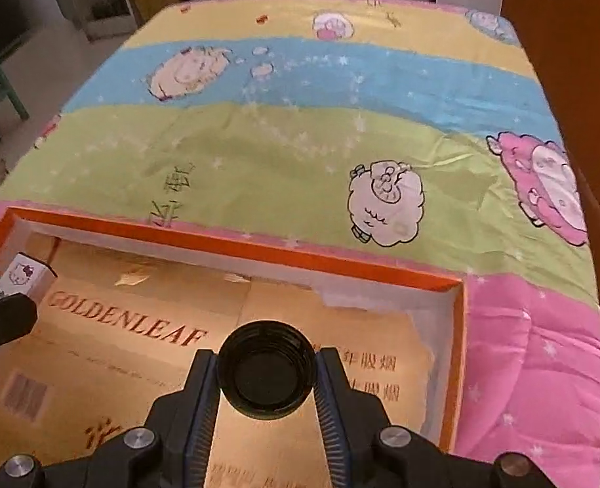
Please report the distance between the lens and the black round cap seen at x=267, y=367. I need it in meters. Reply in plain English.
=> The black round cap seen at x=267, y=367 is at a depth of 0.119 meters.
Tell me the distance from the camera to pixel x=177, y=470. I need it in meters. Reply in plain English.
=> The camera is separated from pixel x=177, y=470 by 0.069 meters.
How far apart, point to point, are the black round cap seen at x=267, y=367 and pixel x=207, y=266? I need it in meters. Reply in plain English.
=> The 3D distance between the black round cap seen at x=267, y=367 and pixel x=207, y=266 comes to 0.122 meters.
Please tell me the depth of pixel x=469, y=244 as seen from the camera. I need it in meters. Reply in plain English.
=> Pixel x=469, y=244 appears at a camera distance of 0.231 meters.
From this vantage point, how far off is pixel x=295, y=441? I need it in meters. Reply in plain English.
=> The distance from the camera to pixel x=295, y=441 is 0.174 meters.
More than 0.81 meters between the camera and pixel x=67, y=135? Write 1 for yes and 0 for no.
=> 0
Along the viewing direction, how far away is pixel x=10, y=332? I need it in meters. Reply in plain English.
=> The estimated depth of pixel x=10, y=332 from the camera is 0.133 meters.
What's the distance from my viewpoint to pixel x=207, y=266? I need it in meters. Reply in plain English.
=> The distance from the camera to pixel x=207, y=266 comes out to 0.230 meters.
